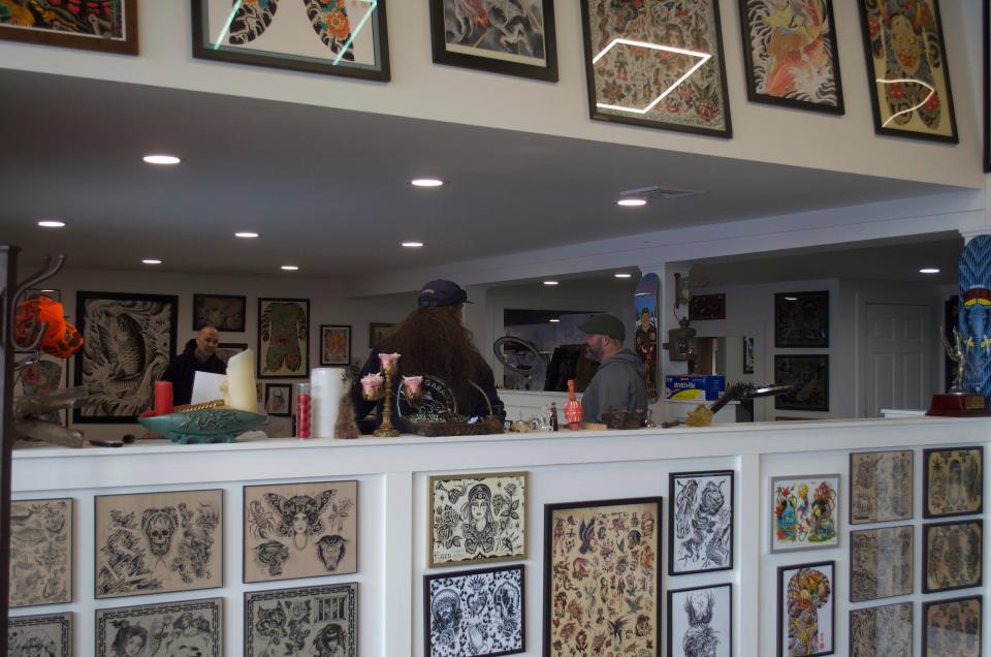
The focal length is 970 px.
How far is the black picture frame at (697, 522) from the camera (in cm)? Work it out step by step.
Edge pixels: (700, 471), (700, 573)
Real size ≈ 35.8 cm
Size in pixels = 573 − 471 = 102 px
Depth = focal length × real size / size in pixels = 970 × 35.8 / 102 = 340.5 cm
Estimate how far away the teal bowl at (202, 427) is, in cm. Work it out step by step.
Edge pixels: (140, 424), (266, 418)
Real size ≈ 34.8 cm
Size in pixels = √((266 − 140)² + (424 − 418)²) = 126 px
Depth = focal length × real size / size in pixels = 970 × 34.8 / 126 = 267.9 cm
